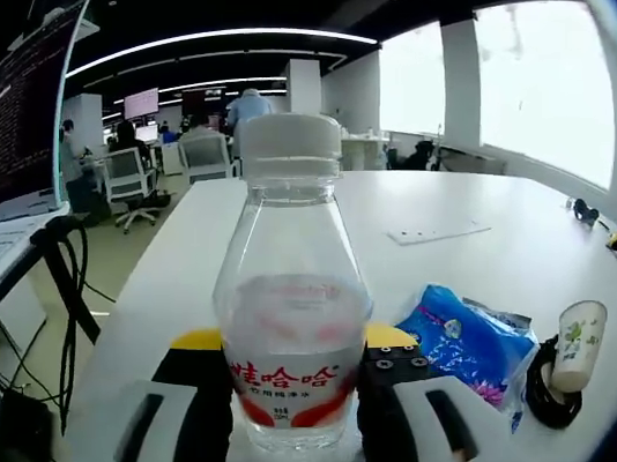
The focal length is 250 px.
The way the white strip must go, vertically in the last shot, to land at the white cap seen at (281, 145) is down.
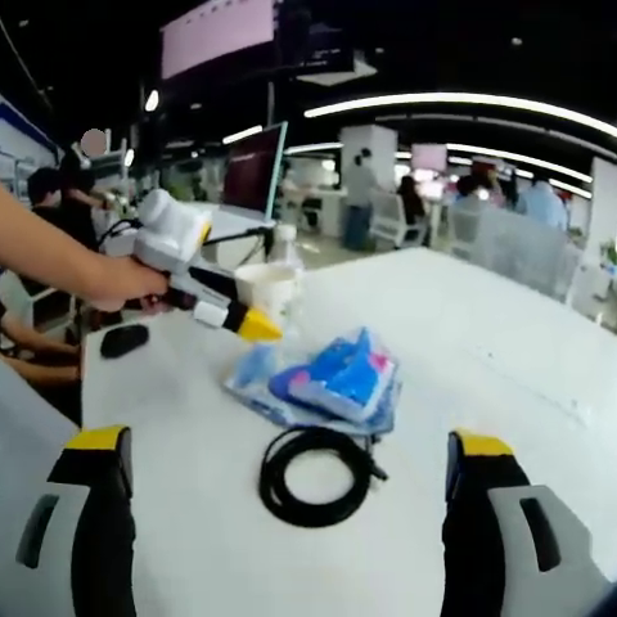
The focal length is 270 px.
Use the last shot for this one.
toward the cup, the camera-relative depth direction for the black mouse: closer
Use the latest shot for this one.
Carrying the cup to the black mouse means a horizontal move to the left in the frame.
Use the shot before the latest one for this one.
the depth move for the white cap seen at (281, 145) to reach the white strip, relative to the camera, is farther
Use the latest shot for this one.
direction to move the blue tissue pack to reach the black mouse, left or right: left
